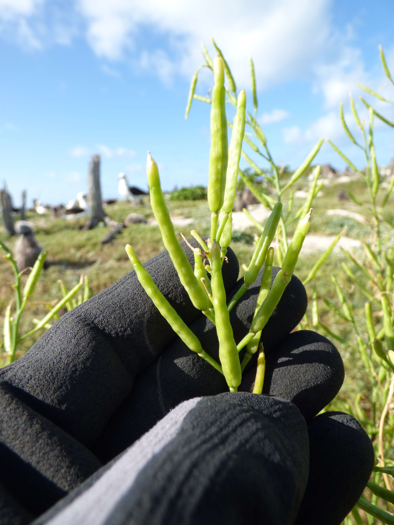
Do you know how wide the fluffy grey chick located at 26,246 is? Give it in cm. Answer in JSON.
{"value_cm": 24.3}
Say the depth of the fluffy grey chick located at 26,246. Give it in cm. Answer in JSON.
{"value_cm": 379.5}
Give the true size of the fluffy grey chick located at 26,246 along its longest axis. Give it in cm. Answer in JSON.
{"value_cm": 45.5}
